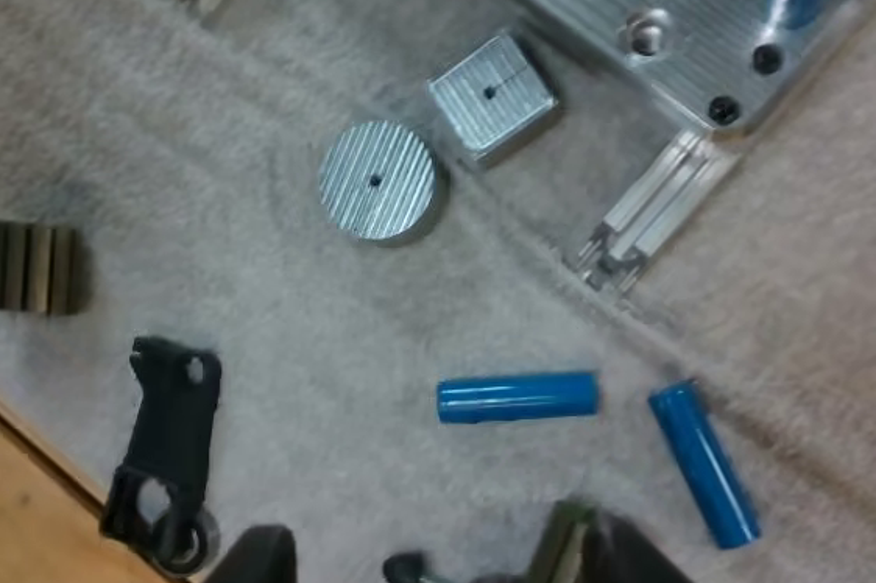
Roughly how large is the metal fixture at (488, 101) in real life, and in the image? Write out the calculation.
Physical size ≈ 3.9 cm
Edges: (453, 128), (534, 68)
Apparent size = √((534 − 453)² + (128 − 68)²) = 101 px
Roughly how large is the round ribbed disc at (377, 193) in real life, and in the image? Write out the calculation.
Physical size ≈ 4.9 cm
Edges: (377, 122), (377, 240)
Apparent size = 240 − 122 = 118 px
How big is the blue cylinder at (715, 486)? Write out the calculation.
Physical size ≈ 6.5 cm
Edges: (668, 386), (744, 545)
Apparent size = √((744 − 668)² + (545 − 386)²) = 176 px
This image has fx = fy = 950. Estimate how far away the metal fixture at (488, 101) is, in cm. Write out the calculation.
Distance = focal length × physical size ÷ apparent size = 950 × 3.9 ÷ 101 = 36.7 cm
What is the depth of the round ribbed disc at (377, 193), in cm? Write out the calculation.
Distance = focal length × physical size ÷ apparent size = 950 × 4.9 ÷ 118 = 39.4 cm
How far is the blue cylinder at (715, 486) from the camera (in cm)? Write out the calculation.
Distance = focal length × physical size ÷ apparent size = 950 × 6.5 ÷ 176 = 35.1 cm
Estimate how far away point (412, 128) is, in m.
0.416
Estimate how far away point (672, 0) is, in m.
0.335
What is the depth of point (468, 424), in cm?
40.6
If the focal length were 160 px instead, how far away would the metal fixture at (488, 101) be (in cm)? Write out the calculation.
Distance = focal length × physical size ÷ apparent size = 160 × 3.9 ÷ 101 = 6.2 cm
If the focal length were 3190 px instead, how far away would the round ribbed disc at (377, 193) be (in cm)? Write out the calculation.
Distance = focal length × physical size ÷ apparent size = 3190 × 4.9 ÷ 118 = 132.5 cm
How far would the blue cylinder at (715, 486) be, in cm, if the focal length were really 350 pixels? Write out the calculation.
Distance = focal length × physical size ÷ apparent size = 350 × 6.5 ÷ 176 = 12.9 cm
